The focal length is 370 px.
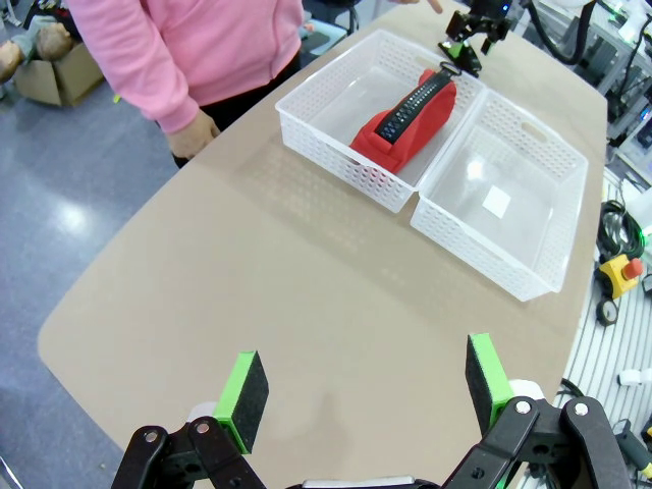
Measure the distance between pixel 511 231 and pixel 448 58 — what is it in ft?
1.356

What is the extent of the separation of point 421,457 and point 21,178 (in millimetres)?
2123

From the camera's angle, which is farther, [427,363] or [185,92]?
[185,92]

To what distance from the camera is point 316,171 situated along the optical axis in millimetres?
504

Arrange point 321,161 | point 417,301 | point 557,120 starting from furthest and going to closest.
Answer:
point 557,120, point 321,161, point 417,301

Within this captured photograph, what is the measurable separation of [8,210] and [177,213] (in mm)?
1701

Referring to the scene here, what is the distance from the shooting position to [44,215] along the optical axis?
4.529ft

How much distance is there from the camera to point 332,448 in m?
0.356

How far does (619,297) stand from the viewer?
644mm

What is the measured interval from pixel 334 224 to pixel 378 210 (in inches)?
2.56

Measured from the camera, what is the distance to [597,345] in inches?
23.27

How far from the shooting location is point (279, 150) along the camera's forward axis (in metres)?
0.513

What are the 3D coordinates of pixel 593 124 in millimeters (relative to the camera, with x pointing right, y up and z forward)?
(630, 297, 679)

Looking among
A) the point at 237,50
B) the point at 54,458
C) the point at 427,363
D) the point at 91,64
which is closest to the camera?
the point at 427,363

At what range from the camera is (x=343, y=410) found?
0.376m

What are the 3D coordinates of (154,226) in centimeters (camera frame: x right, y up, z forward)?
(-22.3, 3.1, 44.0)

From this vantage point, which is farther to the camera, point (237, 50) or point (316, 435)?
point (237, 50)

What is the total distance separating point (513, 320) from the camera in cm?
44.5

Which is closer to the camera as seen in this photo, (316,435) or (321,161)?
(316,435)

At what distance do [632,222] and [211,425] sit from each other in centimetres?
100.1

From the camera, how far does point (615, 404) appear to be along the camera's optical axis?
0.537 m

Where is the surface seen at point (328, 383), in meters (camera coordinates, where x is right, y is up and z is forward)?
(0.001, -0.146, 0.387)

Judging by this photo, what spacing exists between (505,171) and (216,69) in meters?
0.524
